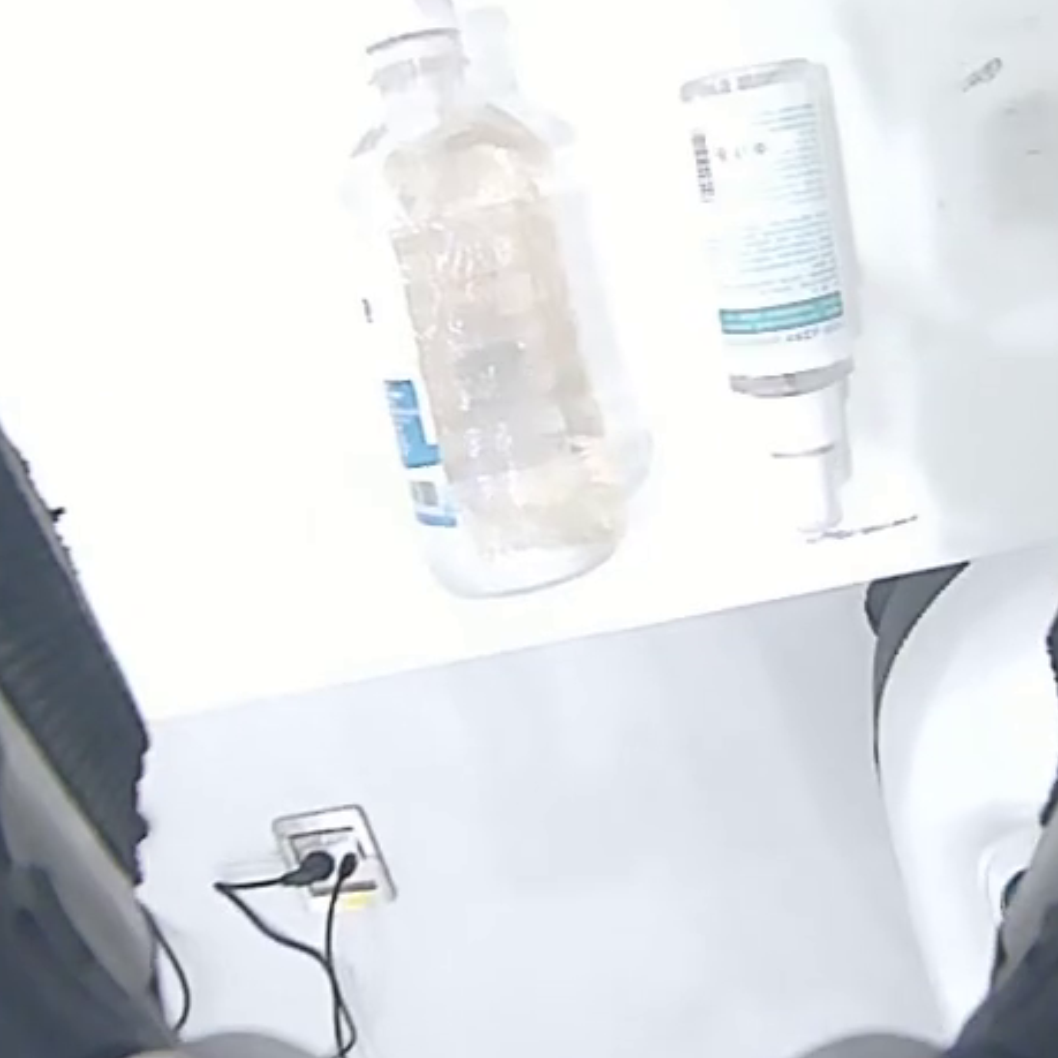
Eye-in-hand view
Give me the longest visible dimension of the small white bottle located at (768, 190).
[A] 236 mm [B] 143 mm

[B] 143 mm

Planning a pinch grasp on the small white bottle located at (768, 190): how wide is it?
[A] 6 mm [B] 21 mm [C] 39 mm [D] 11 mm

[C] 39 mm

